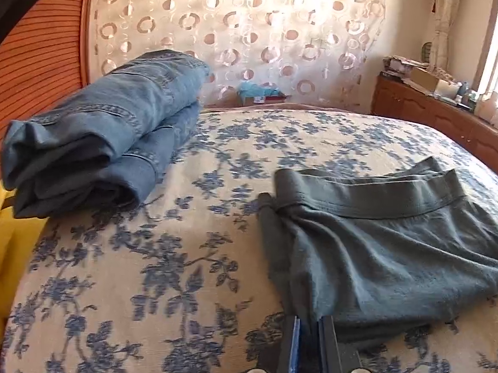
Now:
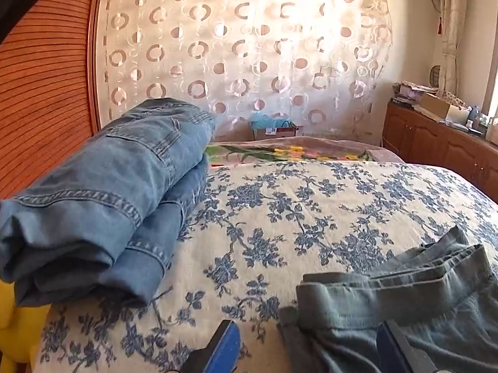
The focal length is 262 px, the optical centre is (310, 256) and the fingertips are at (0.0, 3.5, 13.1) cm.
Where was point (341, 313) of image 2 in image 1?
[313, 196]
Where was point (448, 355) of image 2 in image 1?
[420, 245]
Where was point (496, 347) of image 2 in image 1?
[469, 251]
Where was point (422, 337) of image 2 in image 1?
[393, 229]
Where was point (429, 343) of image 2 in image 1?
[400, 233]
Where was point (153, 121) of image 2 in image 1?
[154, 63]
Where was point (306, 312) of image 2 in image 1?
[280, 195]
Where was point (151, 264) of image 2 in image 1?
[146, 169]
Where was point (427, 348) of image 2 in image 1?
[397, 236]
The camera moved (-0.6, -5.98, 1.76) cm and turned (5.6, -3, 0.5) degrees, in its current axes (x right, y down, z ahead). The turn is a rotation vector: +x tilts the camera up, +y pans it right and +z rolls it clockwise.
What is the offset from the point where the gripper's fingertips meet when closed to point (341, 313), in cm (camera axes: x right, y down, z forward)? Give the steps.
Same point in image 1: (313, 196)
Lens distortion: small
With the camera's turn undone = (313, 196) rotated by (-5.6, 3, -0.5) degrees = (326, 222)
Disparity in y = 222 - 313 = -91 px
Pixels from centre = 222 - 256 = -34 px
Depth = (focal length * move down - pixels from centre * move ahead) / disparity = (262 * (-5.98) - (-34) * 1.76) / (-91) = (-1566.76 - (-59.84)) / (-91) = -1506.92 / (-91) = 16.6 cm
Right of the camera = (x - centre x) * depth / focal length = (341 - 310) * 16.6 / 262 = 2.0 cm
Down from the camera = (y - centre y) * depth / focal length = (313 - 256) * 16.6 / 262 = 3.6 cm
From the fingertips = (right, down, depth) - fingertips = (2.0, 3.6, 16.6) - (0.0, 3.5, 13.1) = (2.0, 0.1, 3.5) cm
Between the fingers? no
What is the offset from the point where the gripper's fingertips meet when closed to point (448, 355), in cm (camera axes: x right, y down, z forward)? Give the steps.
Same point in image 1: (420, 245)
Lens distortion: too large to triangulate
Estimated depth: about 15.7 cm
Right of the camera: about 9.8 cm
Down from the camera: about 7.0 cm
From the fingertips = (right, down, depth) - fingertips = (9.8, 7.0, 15.7) - (0.0, 3.5, 13.1) = (9.8, 3.5, 2.6) cm
Between the fingers? no
